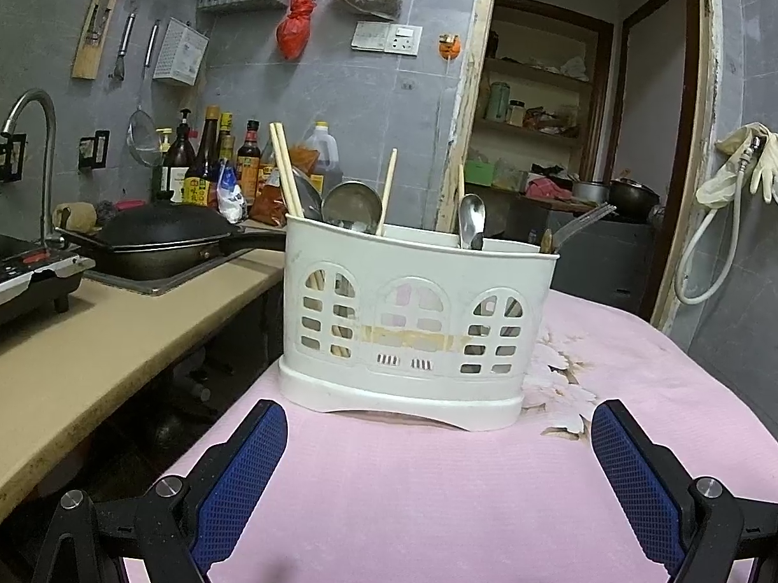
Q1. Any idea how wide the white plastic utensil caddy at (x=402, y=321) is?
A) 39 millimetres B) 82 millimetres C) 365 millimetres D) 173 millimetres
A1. D)

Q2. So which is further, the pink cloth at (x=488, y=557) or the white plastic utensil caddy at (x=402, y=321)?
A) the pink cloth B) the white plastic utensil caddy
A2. B)

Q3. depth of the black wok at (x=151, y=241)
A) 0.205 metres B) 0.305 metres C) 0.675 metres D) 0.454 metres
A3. D)

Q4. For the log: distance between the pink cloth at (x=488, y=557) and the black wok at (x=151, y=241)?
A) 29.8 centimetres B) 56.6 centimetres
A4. B)

